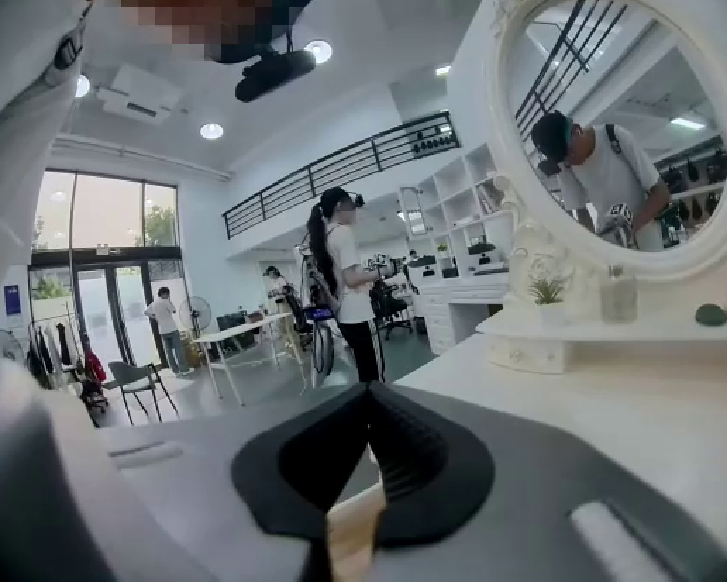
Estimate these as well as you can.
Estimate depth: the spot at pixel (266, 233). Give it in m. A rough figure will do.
The camera sees the spot at pixel (266, 233) at a depth of 4.64 meters.
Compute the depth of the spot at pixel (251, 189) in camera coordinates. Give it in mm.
In this image, the depth of the spot at pixel (251, 189) is roughly 4683 millimeters.
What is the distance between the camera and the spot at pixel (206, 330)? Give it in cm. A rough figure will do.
Measured from the camera, the spot at pixel (206, 330) is 415 centimeters away.
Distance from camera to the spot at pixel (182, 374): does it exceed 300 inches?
No
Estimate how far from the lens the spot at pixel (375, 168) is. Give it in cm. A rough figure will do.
Relative to the camera, the spot at pixel (375, 168) sits at a depth of 365 centimeters.
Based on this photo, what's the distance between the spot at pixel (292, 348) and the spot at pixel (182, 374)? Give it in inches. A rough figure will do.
The spot at pixel (182, 374) lies at a distance from the spot at pixel (292, 348) of about 92 inches.
